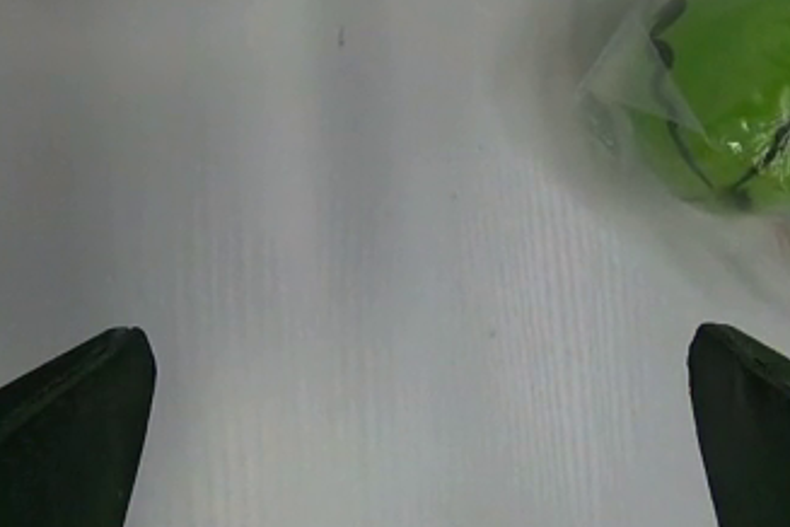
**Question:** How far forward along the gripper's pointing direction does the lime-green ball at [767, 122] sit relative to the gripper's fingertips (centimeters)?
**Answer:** 12.6 cm from the fingertips.

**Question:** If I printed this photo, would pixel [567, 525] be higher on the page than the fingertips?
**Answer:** No.

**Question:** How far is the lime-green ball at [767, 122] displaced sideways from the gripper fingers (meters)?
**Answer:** Just about 0.104 m to the right.

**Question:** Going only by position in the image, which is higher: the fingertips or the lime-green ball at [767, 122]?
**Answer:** In the image, the lime-green ball at [767, 122] appears higher than the fingertips.

